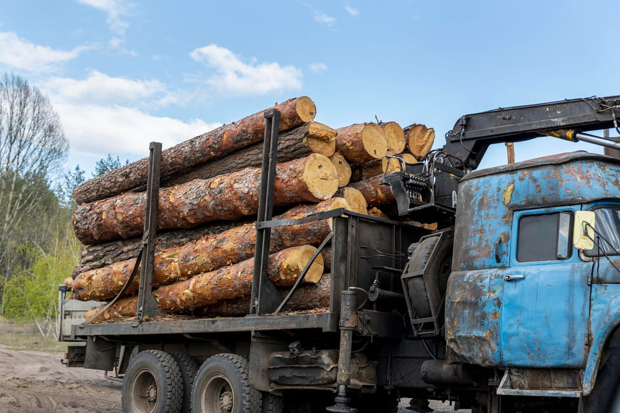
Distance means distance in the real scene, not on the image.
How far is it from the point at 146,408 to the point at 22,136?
3473 cm

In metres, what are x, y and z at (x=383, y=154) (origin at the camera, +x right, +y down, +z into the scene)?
(1.00, -0.71, 8.87)

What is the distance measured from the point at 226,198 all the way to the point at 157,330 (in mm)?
2074

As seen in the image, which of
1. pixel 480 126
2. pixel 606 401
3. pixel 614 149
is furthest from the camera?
pixel 480 126

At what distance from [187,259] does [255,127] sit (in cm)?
218

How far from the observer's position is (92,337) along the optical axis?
10380mm

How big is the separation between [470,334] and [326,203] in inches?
106

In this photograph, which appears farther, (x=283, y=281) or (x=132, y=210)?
(x=132, y=210)

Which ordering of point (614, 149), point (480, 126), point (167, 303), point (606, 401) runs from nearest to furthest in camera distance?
1. point (606, 401)
2. point (614, 149)
3. point (480, 126)
4. point (167, 303)

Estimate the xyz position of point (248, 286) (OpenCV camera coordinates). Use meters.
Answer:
(-0.80, 1.05, 8.46)

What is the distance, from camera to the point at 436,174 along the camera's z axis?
26.2 ft

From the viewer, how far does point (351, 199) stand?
849 centimetres

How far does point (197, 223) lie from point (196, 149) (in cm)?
116

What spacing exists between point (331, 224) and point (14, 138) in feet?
120

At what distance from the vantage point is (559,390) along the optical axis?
5.68 metres

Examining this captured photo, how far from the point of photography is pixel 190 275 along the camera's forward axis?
31.4 feet

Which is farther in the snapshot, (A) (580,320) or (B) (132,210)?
(B) (132,210)

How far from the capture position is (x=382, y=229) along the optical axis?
313 inches

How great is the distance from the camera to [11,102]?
39.7 meters

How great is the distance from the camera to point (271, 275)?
818cm

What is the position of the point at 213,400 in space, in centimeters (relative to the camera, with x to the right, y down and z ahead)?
(-125, 250, 839)

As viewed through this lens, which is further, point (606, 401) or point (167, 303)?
point (167, 303)

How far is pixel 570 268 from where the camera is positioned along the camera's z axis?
576 centimetres
